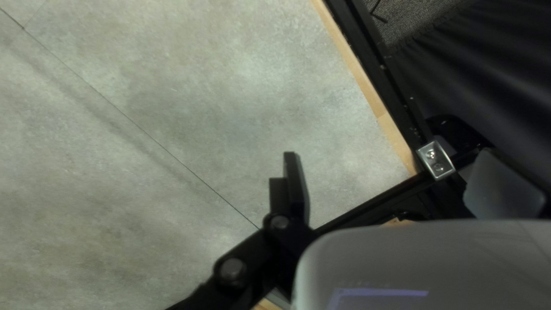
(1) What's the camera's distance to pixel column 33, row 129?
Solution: 25.2cm.
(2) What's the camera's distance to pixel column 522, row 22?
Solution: 72.8cm.
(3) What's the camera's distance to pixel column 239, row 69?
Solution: 23.3cm.
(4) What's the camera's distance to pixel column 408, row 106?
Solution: 26.0cm.
